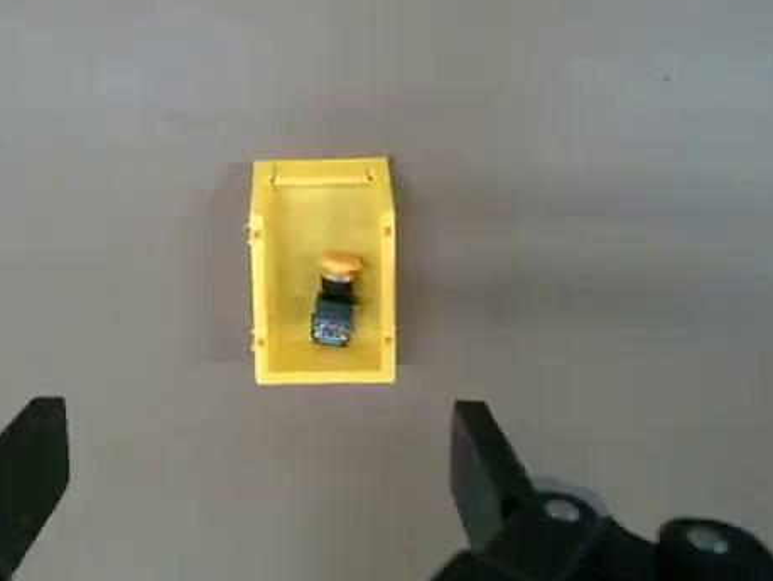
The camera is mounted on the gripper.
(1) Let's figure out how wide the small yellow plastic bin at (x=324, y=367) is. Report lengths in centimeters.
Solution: 11.8 cm.
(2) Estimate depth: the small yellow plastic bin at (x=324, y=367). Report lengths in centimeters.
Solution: 55.5 cm.
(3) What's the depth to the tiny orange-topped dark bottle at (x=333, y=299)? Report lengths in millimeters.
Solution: 583 mm.
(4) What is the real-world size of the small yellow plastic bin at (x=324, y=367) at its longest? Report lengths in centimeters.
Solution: 19.3 cm.
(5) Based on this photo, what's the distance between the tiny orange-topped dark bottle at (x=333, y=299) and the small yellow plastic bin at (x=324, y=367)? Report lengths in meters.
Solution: 0.061 m.
